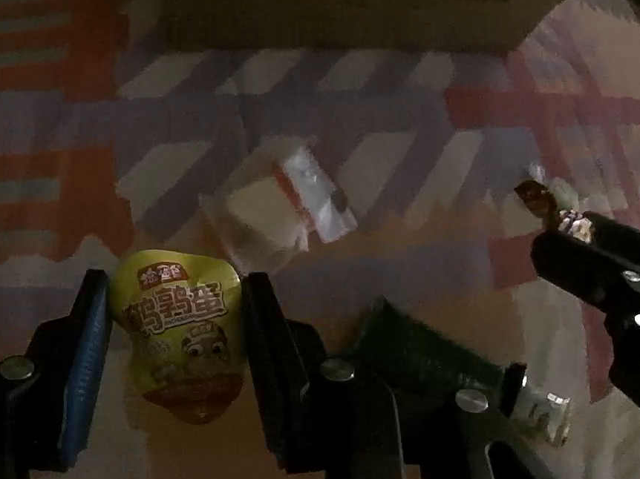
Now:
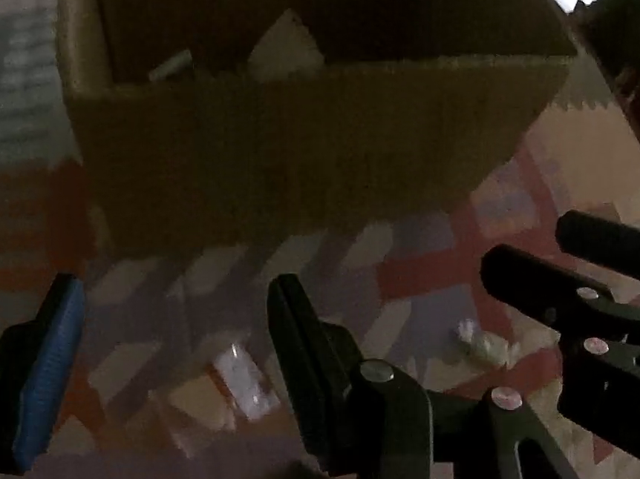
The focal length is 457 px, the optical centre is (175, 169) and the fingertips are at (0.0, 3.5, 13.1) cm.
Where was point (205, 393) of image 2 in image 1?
[271, 199]
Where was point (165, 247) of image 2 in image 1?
[215, 41]
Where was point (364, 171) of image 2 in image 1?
out of view
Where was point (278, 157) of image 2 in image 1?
out of view
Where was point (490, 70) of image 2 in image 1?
out of view
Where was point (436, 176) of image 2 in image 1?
out of view
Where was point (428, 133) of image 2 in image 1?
out of view
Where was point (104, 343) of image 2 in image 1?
[138, 145]
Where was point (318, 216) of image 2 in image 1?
[381, 28]
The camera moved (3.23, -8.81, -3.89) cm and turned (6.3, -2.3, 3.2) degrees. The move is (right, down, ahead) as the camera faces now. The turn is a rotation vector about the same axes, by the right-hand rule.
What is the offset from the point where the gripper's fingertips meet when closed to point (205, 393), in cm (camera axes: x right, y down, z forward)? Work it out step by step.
In image 1: (271, 199)
Lens distortion: too large to triangulate
Estimated depth ≈ 22.1 cm
Right of the camera ≈ 1.6 cm
Down from the camera ≈ 11.8 cm
Offset = (right, down, depth) - fingertips = (1.6, 11.8, 22.1) - (0.0, 3.5, 13.1) = (1.6, 8.3, 9.0) cm
Would closing now pinch that exact spot? no
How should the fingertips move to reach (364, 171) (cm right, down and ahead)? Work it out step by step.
In image 1: out of view, so can't triangulate
Estimated depth ≈ 20.3 cm
Right of the camera ≈ 8.9 cm
Down from the camera ≈ 0.1 cm
Offset = (right, down, depth) - fingertips = (8.9, 0.1, 20.3) - (0.0, 3.5, 13.1) = (8.9, -3.4, 7.2) cm
Would closing now pinch that exact spot? no
